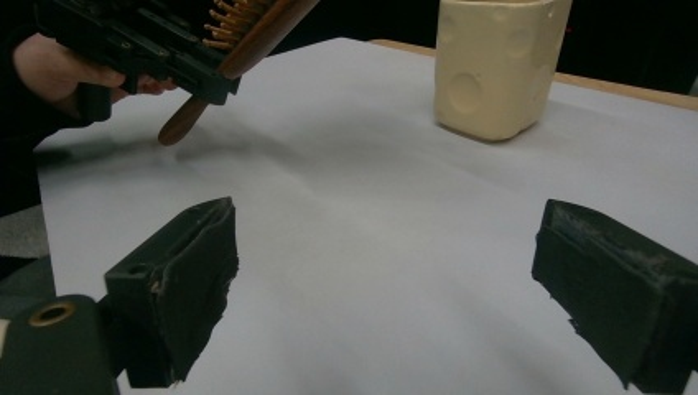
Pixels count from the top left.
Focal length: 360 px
[request] camera to the spot at pixel (563, 22) distance pls
[reply] Close to 28.0 centimeters.
[request] For this image, is the camera closer to the spot at pixel (644, 68) or not, when compared with the spot at pixel (137, 329)? True or false?
[reply] False
[request] Given the spot at pixel (621, 252) and the spot at pixel (540, 196), return the one farther from the camera.
[reply] That's the spot at pixel (540, 196).
[request] what is distance of the spot at pixel (409, 236) to the camera
[reply] Estimated at 22.6 centimeters.
[request] How far from the camera would you say the spot at pixel (652, 250) is?
[reply] It's roughly 6.6 centimeters from the lens.
[request] How far apart, point to point, are the spot at pixel (540, 196) and the spot at pixel (563, 22)?
[reply] It's about 14.6 centimeters.
[request] Any idea how far the spot at pixel (621, 252) is from the spot at pixel (137, 329)?
[reply] approx 9.0 centimeters
[request] Any idea how far the spot at pixel (644, 68) is from the spot at pixel (652, 250)?
[reply] roughly 180.4 centimeters
